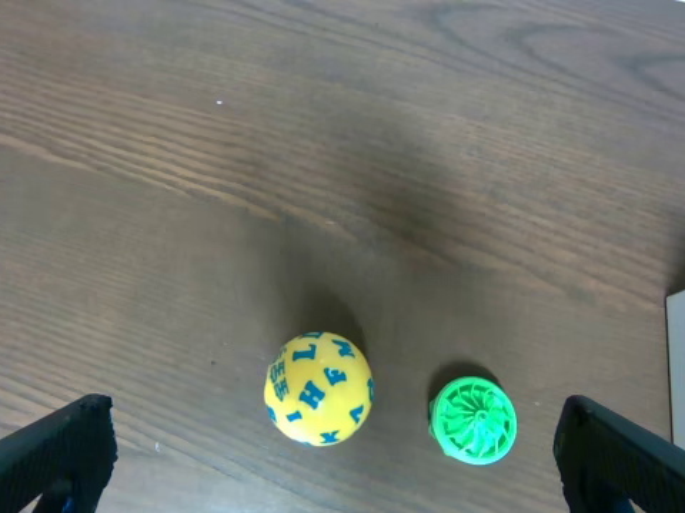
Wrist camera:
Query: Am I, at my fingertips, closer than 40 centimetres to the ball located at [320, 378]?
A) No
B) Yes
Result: B
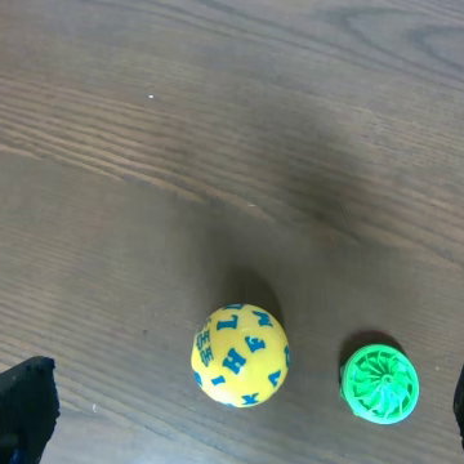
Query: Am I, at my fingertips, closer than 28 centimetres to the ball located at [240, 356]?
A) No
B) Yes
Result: B
